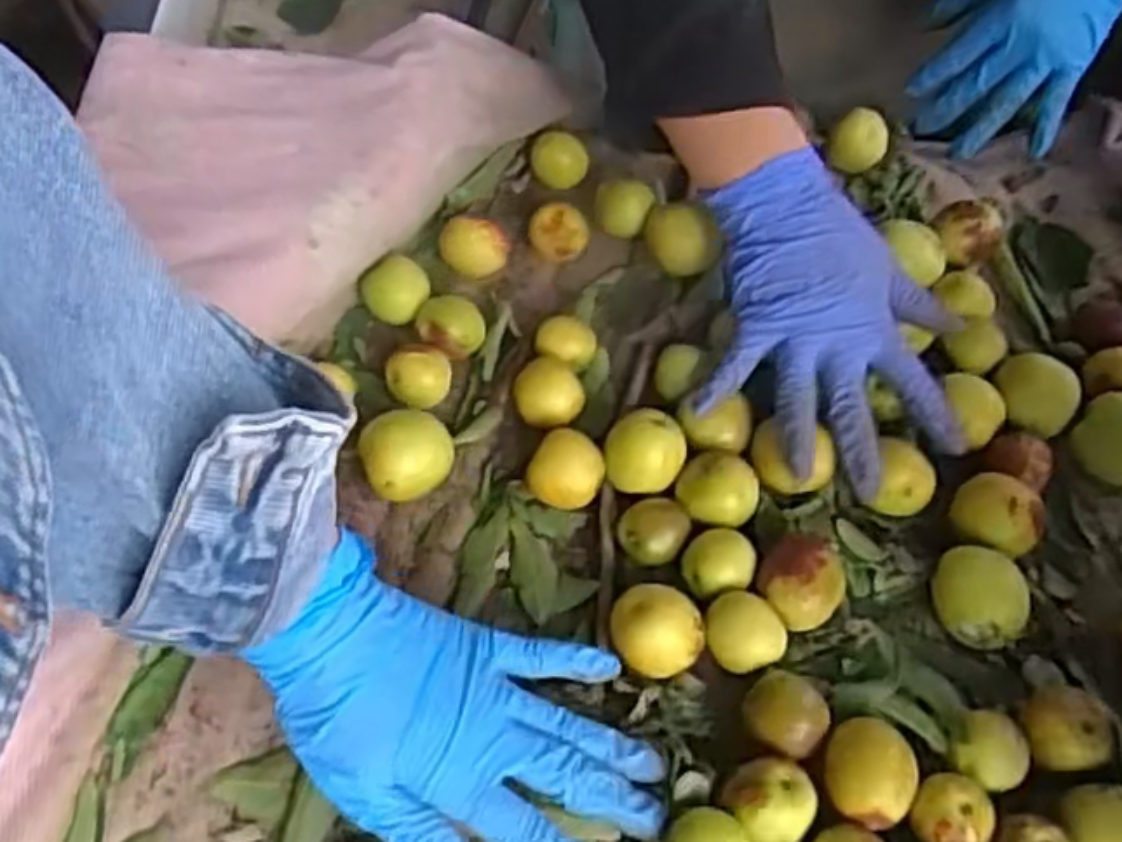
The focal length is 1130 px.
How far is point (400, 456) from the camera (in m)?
0.51
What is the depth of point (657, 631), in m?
0.47
